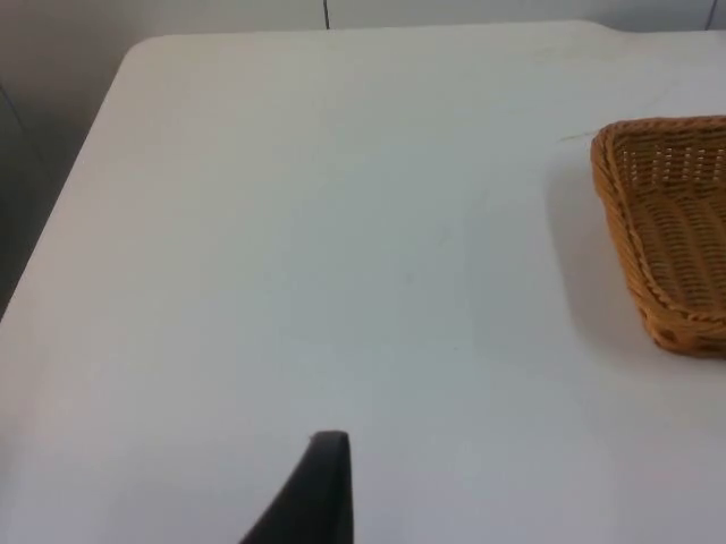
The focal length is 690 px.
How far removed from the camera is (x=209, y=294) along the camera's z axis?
52.2 centimetres

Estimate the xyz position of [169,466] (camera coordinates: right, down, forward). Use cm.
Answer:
(-12.2, 11.2, 43.1)

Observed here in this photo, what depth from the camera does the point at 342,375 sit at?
0.47 meters

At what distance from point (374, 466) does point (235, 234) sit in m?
0.23

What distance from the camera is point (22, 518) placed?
16.28 inches

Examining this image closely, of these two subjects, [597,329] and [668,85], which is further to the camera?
[668,85]

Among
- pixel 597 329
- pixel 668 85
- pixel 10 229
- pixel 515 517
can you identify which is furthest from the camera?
pixel 10 229

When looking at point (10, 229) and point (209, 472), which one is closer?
point (209, 472)

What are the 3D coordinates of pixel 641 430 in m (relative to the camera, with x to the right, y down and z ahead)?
(0.169, 0.090, 0.433)

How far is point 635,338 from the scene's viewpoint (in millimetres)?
478

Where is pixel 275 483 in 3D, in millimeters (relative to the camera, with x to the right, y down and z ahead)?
(-56, 120, 421)

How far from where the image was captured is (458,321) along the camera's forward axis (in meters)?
0.49

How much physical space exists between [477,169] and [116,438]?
357mm

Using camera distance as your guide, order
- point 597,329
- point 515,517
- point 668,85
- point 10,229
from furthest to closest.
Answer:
point 10,229 > point 668,85 > point 597,329 > point 515,517

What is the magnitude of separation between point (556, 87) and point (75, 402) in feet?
1.66

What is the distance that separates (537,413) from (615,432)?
4.7 centimetres

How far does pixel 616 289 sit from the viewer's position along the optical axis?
0.51m

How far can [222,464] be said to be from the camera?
43.1 centimetres

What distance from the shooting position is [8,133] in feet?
2.89

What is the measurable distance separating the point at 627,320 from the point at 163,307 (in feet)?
1.09

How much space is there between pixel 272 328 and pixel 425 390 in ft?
0.39

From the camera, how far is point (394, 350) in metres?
0.48

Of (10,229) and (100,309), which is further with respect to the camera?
(10,229)
